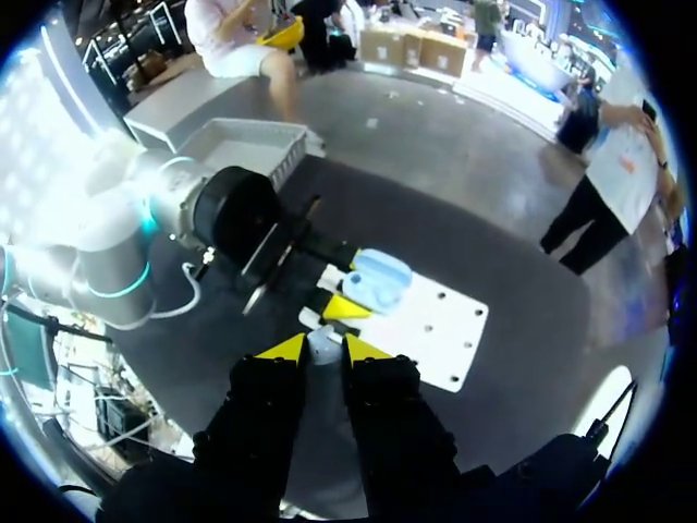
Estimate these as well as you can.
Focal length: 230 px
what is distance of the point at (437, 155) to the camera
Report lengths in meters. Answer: Its depth is about 1.43 meters.
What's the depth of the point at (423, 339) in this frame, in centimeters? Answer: Depth: 33 centimeters.
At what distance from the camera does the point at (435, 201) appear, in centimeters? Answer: Looks like 43 centimeters.
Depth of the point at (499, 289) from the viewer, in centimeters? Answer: The depth is 35 centimeters.
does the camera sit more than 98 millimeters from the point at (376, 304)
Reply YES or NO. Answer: YES
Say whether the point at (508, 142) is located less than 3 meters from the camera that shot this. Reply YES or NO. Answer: YES
